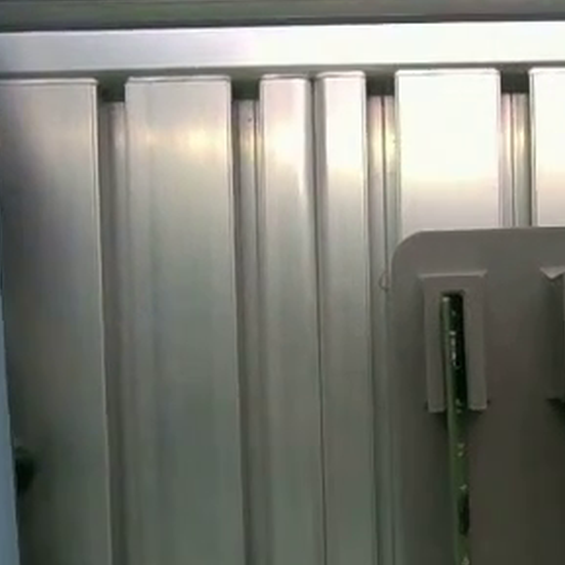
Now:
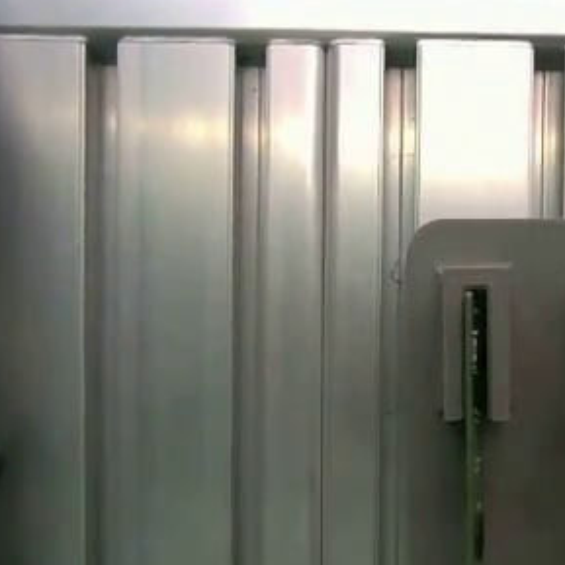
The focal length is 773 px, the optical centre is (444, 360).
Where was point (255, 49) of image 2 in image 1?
[249, 84]
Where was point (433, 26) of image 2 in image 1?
[408, 58]
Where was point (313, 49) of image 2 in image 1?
[301, 83]
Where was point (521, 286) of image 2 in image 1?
[494, 290]
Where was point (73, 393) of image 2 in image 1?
[96, 401]
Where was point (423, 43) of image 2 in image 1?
[400, 74]
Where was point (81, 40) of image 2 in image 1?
[92, 82]
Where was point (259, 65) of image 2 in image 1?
[253, 98]
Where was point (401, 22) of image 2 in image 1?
[380, 55]
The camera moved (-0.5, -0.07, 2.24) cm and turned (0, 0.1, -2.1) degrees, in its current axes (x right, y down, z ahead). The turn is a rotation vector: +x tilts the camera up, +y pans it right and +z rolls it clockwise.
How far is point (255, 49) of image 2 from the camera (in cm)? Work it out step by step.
Same point in image 1: (249, 84)
Lens distortion: small
Without the rotation = (249, 84) rotated by (0, -0.1, 2.1) degrees = (258, 77)
Shift in y = 77 - 49 = 28 px
Pixels from centre = 77 - 360 = -283 px
Depth = (focal length × move down - pixels from centre × move ahead) / shift = (773 × (-0.07) - (-283) × 2.24) / 28 = (-54.11 - (-633.92)) / 28 = 579.81 / 28 = 20.7 cm
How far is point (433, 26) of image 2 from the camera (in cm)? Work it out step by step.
Same point in image 1: (408, 58)
Lens distortion: small
Without the rotation = (408, 58) rotated by (0, -0.1, 2.1) degrees = (418, 57)
Shift in y = 57 - 26 = 31 px
Pixels from centre = 57 - 360 = -303 px
Depth = (focal length × move down - pixels from centre × move ahead) / shift = (773 × (-0.07) - (-303) × 2.24) / 31 = (-54.11 - (-678.72)) / 31 = 624.61 / 31 = 20.1 cm
